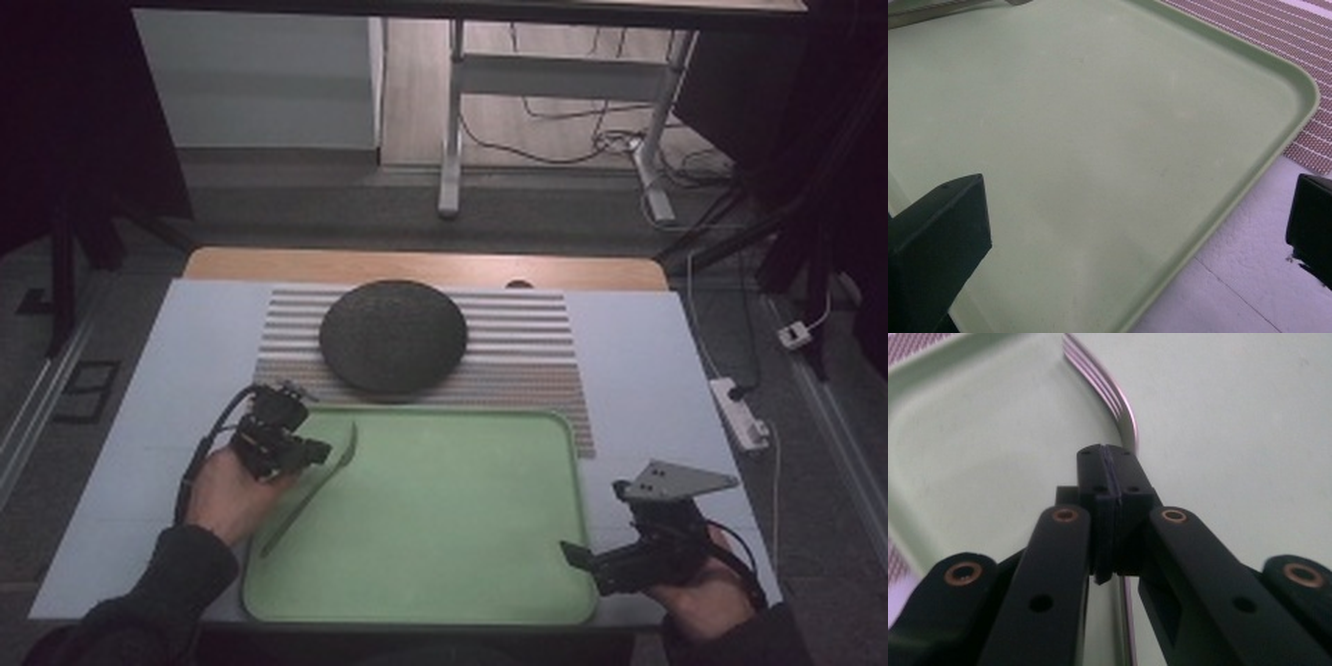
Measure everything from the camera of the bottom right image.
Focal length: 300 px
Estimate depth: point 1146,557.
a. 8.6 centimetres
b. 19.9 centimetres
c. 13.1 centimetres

a.

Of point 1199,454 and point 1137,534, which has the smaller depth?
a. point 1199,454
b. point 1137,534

b.

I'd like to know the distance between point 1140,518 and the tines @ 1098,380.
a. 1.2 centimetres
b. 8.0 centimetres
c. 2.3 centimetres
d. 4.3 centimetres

b.

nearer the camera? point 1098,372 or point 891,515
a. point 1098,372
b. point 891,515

b.

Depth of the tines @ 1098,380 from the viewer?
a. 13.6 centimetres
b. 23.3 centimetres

a.

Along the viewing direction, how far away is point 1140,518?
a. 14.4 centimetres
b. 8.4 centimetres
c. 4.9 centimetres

b.

